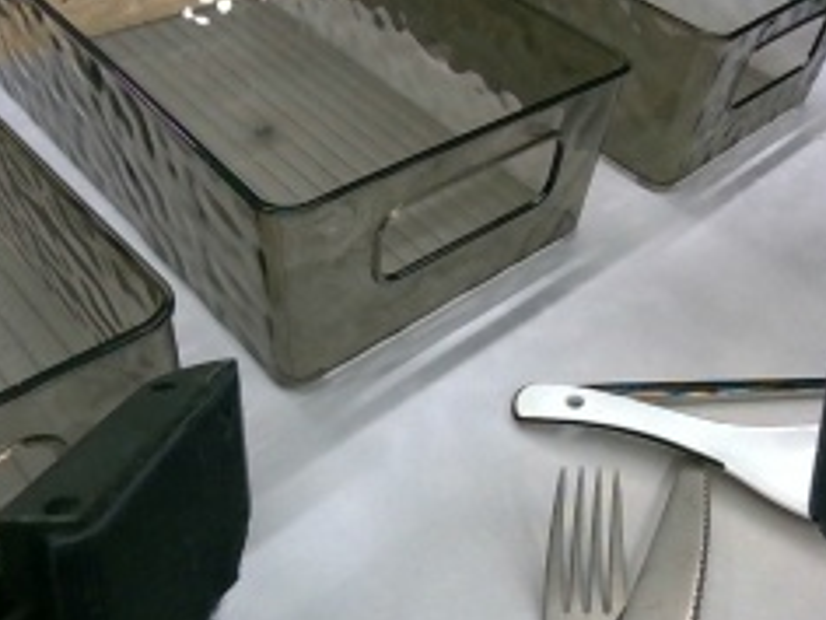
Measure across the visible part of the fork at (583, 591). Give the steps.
Real span ≈ 2.4 cm
Edges: (544, 591), (624, 591)
Span in the image = 624 - 544 = 80 px
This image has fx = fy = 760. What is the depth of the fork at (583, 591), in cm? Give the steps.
Depth = focal length * real span / span in the image = 760 * 2.4 / 80 = 22.8 cm
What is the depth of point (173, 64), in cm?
36.7
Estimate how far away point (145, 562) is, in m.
0.071
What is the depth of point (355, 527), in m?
0.222
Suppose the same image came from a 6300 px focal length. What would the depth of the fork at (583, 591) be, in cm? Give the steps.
Depth = focal length * real span / span in the image = 6300 * 2.4 / 80 = 189.0 cm
